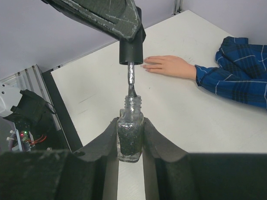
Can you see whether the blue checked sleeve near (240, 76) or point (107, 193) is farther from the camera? The blue checked sleeve near (240, 76).
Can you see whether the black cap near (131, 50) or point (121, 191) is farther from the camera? Point (121, 191).
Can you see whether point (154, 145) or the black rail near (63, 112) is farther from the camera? The black rail near (63, 112).
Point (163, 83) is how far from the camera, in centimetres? ~57.5 centimetres.
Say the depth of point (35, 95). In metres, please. ~0.428 metres.
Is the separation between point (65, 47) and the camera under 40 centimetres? No.
